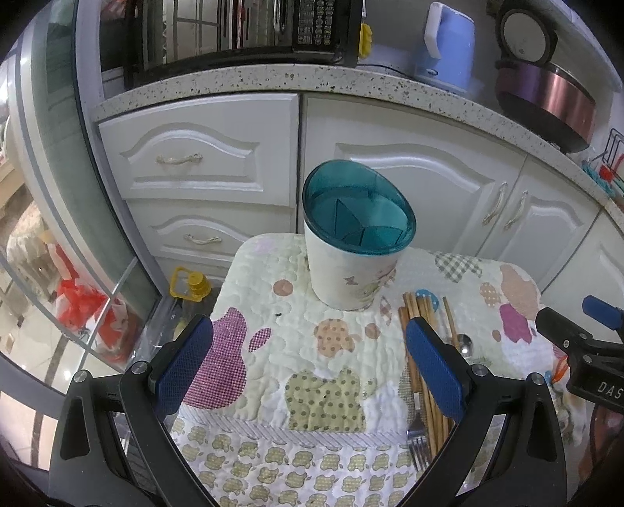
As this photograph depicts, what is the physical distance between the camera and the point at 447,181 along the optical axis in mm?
373

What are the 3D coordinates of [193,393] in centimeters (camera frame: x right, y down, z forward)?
(-12.1, 14.6, 20.1)

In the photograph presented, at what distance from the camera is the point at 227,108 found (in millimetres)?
311

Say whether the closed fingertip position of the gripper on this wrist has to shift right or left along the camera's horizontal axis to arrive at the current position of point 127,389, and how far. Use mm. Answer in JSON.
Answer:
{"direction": "left", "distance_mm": 60}

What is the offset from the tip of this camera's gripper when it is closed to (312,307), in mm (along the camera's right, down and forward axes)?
(6, 30, 162)

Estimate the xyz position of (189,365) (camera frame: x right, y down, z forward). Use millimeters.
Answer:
(-49, 46, 83)

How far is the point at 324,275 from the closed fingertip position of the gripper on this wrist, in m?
0.12

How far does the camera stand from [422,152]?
1.144 feet

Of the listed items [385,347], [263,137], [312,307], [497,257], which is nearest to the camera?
[385,347]

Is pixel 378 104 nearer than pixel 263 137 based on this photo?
Yes

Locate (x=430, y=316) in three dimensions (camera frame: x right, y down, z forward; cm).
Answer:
(15.9, 8.0, 27.7)

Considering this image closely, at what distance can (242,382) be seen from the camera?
21.9 centimetres

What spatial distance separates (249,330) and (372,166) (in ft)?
1.05

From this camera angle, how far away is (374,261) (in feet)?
0.69

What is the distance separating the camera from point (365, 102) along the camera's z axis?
11.80 inches

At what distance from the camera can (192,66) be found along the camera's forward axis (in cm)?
34.1

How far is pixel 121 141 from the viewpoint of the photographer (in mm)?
348

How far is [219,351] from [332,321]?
137 mm

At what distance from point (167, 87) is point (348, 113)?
12.10 inches

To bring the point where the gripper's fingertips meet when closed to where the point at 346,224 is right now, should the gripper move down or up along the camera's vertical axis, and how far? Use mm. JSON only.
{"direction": "up", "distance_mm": 70}

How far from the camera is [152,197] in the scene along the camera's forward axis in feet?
1.48

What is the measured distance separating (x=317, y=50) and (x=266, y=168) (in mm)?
244

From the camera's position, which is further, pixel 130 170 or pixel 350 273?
pixel 130 170

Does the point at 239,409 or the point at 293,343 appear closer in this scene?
the point at 239,409

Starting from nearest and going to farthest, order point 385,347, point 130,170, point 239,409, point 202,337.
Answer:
point 202,337
point 239,409
point 385,347
point 130,170

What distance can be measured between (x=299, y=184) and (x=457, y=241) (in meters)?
0.37

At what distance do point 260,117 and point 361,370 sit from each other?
14.60 inches
